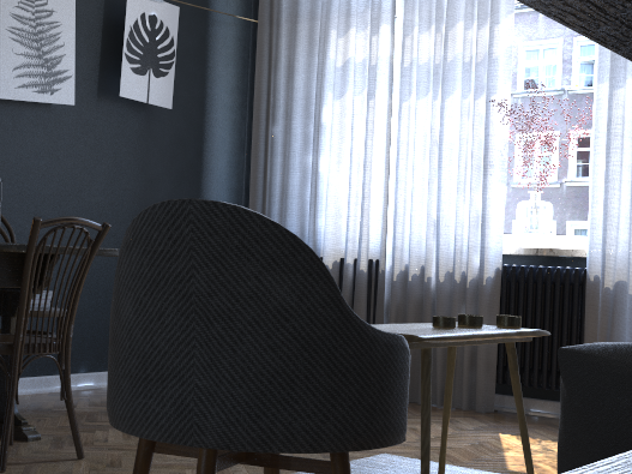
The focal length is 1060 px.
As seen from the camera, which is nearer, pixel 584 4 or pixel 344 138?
pixel 584 4

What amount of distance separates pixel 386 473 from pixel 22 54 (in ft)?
8.84

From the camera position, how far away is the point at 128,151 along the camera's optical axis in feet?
18.7

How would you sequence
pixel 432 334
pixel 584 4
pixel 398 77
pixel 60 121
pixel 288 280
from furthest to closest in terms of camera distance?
pixel 398 77 → pixel 60 121 → pixel 432 334 → pixel 288 280 → pixel 584 4

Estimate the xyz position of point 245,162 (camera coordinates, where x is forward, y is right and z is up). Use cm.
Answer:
(653, -44, 46)

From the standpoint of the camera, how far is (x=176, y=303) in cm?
195

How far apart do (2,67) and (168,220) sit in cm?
327

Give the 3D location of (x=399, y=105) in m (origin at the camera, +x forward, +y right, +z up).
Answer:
(5.67, 0.44, 0.70)

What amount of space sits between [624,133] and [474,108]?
760mm

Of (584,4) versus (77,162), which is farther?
(77,162)

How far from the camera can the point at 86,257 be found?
11.5ft

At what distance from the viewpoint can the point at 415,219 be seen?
559 cm

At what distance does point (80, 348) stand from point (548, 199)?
2.56 meters

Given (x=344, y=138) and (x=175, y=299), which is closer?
(x=175, y=299)

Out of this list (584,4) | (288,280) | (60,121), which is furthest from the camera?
(60,121)

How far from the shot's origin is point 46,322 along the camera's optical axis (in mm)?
5254

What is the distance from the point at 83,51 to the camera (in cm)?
542

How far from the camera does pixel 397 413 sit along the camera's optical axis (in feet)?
6.81

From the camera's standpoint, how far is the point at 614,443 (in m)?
1.67

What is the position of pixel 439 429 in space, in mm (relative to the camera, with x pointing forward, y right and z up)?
(4726, 544, -849)

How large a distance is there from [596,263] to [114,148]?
2.52m

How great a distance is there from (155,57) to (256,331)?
4.02m

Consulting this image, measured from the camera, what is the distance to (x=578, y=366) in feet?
5.63
